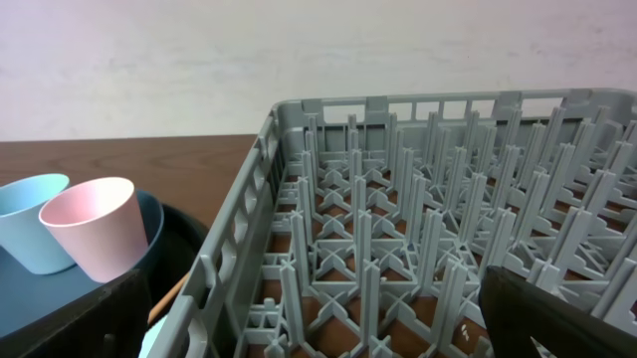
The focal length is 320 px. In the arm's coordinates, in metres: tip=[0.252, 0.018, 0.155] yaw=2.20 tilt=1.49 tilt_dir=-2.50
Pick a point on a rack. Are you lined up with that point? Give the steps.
Rack: pixel (398, 200)
Where the gripper would land if lowered straight down: below the image
Offset right in the image ≈ 0.085 m
Offset up in the image ≈ 0.256 m
Image right, in the arm's axes = (cos(yaw), sin(yaw)) = (cos(2.20), sin(2.20)) = (-0.589, 0.808)
Image up, in the arm's axes = (-sin(yaw), cos(yaw)) = (-0.808, -0.589)
Move = offset right × image right + offset up × image up = 0.085 × (-0.589, 0.808) + 0.256 × (-0.808, -0.589) = (-0.257, -0.082) m
Target = tip + move = (0.252, 0.018) + (-0.257, -0.082) = (-0.005, -0.064) m
Distance to move = √((-0.257)² + (-0.082)²) = 0.270 m
Lined up (within 0.02 m)? 0.270 ≥ 0.02, so no
